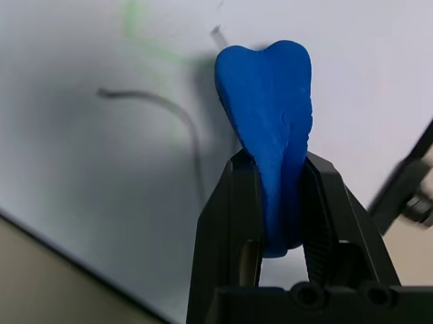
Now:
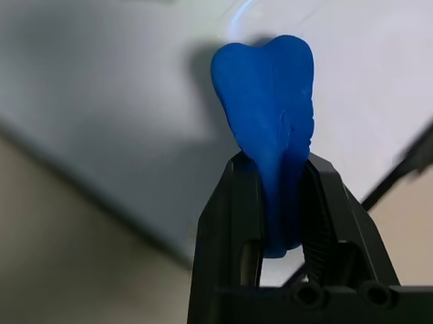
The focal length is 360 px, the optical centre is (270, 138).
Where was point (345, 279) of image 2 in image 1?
on the gripper
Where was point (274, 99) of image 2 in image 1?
moved
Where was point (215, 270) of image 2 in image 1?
on the gripper
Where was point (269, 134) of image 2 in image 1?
moved
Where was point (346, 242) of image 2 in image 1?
on the gripper
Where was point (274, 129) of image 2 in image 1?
moved
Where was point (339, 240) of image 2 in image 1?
on the gripper
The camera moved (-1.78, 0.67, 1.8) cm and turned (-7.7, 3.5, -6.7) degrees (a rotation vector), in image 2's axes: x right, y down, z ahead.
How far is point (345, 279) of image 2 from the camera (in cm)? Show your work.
Match in image 1: it moves with the camera, so can't triangulate
Depth ≈ 8.8 cm
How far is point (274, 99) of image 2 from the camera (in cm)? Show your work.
Match in image 1: it moved, so can't triangulate
Depth ≈ 11.5 cm
